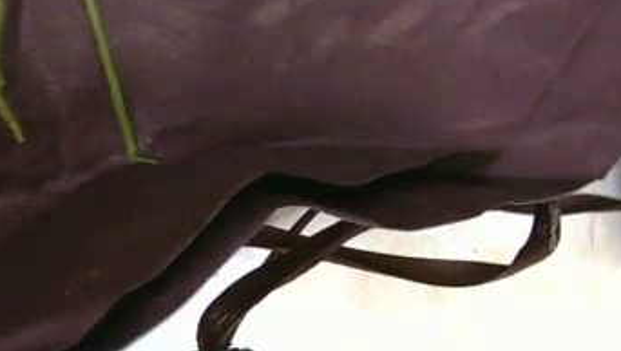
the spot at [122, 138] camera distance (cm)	18
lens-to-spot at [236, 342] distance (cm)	21
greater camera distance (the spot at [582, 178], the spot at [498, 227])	spot at [498, 227]
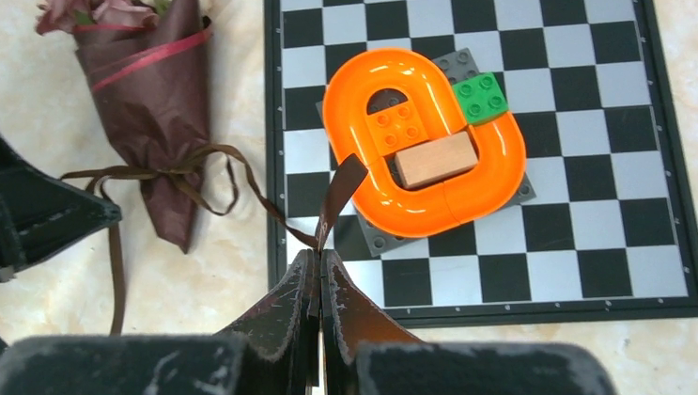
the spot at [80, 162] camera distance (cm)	35
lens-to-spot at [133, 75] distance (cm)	30
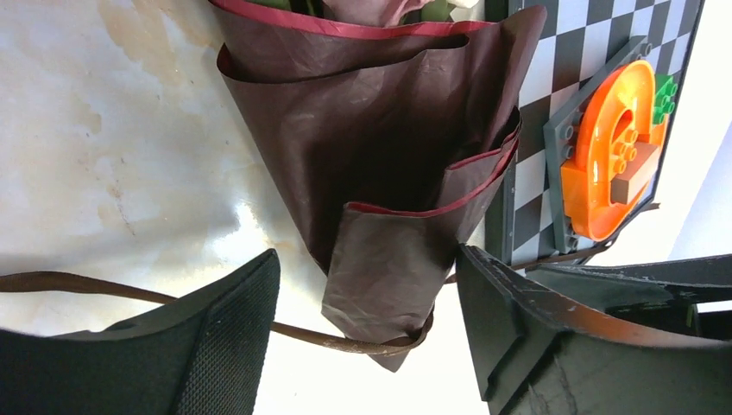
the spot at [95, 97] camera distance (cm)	12
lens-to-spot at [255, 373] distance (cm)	12
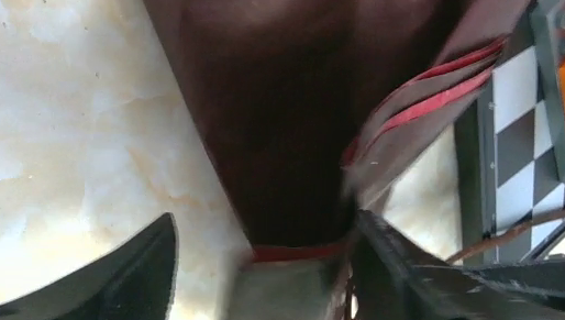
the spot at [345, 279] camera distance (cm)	17
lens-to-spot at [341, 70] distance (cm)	15
